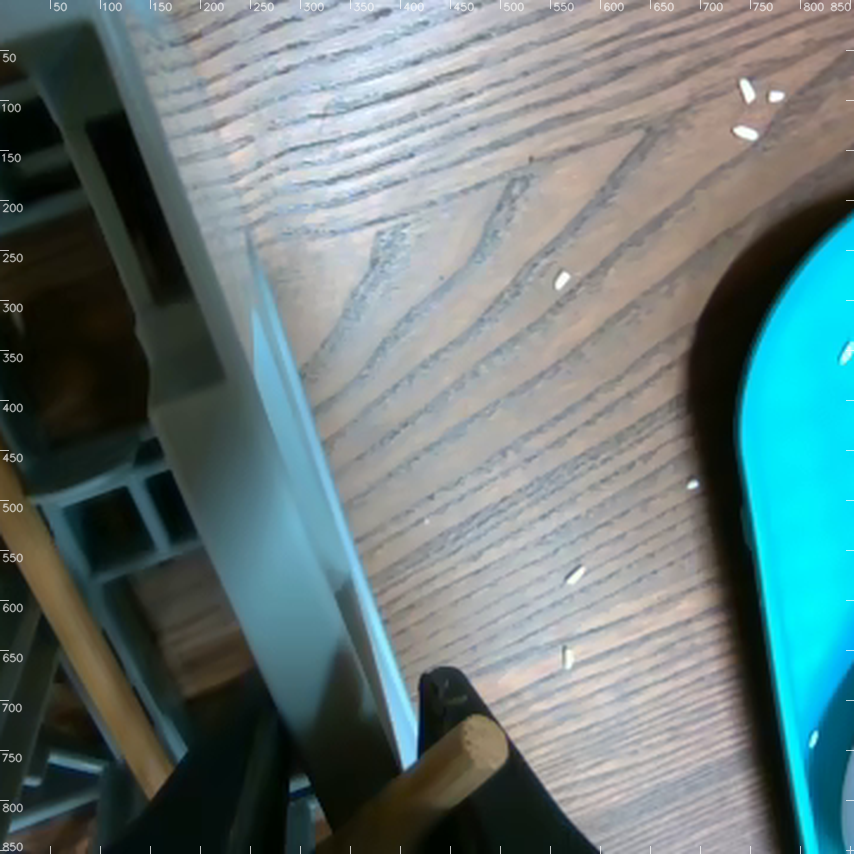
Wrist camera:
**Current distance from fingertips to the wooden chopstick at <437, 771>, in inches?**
1 in

